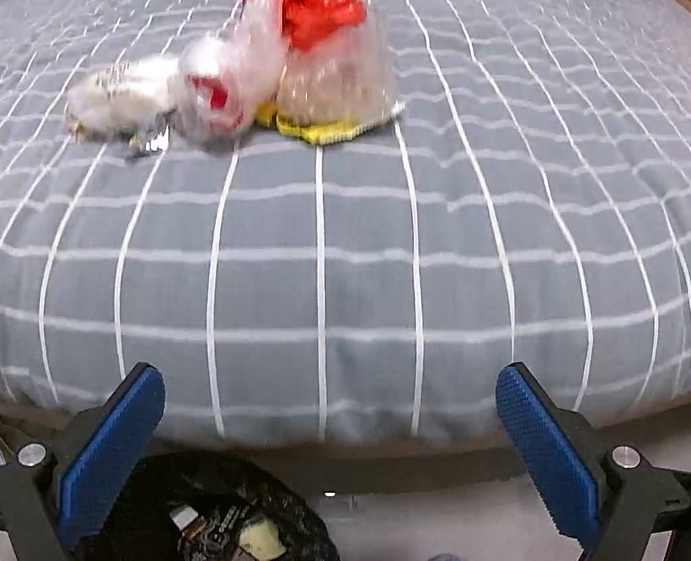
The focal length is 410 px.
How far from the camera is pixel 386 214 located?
20.3 centimetres

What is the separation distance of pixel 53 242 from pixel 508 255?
245mm

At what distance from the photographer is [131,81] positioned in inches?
8.71

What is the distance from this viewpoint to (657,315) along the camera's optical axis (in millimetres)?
188

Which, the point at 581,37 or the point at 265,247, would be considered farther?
the point at 581,37

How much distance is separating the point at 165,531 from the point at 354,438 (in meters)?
0.45

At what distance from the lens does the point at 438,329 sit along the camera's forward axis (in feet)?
0.60

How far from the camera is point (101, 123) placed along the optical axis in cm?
22.6

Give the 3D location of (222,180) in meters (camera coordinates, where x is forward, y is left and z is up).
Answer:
(0.210, 0.066, 0.053)

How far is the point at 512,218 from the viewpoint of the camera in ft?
0.69

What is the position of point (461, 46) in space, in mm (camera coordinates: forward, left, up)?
(330, -111, 217)

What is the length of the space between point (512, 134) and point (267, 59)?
16.8 cm

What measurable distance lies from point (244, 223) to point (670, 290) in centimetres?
24.9

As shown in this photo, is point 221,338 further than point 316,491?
No

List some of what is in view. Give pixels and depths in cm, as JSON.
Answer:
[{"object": "yellow packet", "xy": [318, 129], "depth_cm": 22.4}]

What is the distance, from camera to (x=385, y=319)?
0.602ft

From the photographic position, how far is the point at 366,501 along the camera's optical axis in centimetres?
57.9

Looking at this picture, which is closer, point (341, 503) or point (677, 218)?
point (677, 218)
